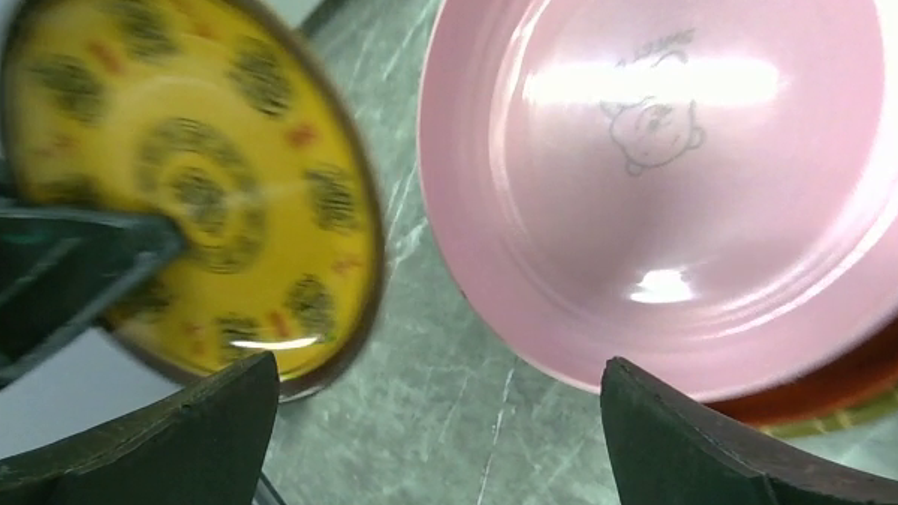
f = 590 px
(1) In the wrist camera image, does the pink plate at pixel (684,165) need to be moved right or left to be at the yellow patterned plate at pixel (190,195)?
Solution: left
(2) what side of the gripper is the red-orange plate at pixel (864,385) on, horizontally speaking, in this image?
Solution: right
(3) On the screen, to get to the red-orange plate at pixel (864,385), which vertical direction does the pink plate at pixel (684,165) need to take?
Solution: down
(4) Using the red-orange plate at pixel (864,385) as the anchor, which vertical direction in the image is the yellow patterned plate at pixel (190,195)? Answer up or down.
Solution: up
